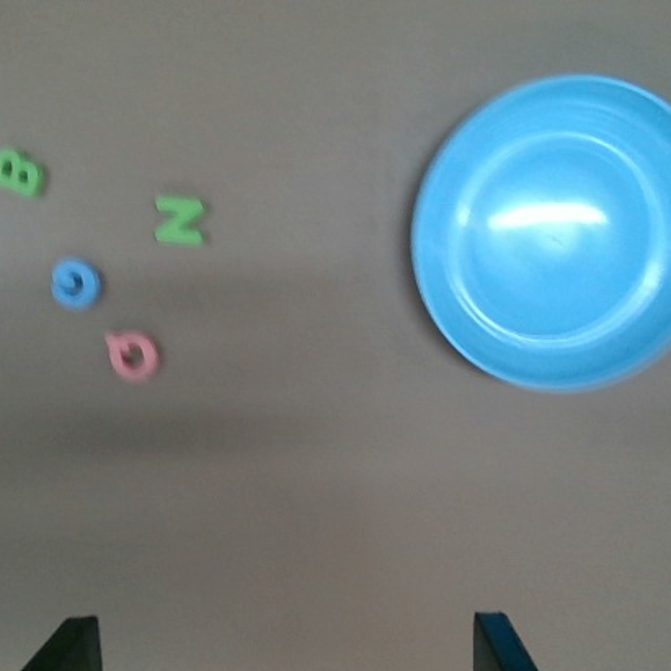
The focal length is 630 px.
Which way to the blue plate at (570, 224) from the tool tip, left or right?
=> Right
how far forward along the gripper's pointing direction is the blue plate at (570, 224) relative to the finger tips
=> Approximately 27.4cm
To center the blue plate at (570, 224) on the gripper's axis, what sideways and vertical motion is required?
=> Right by 17.5cm / up by 14.3cm
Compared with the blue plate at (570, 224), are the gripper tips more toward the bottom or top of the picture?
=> Bottom
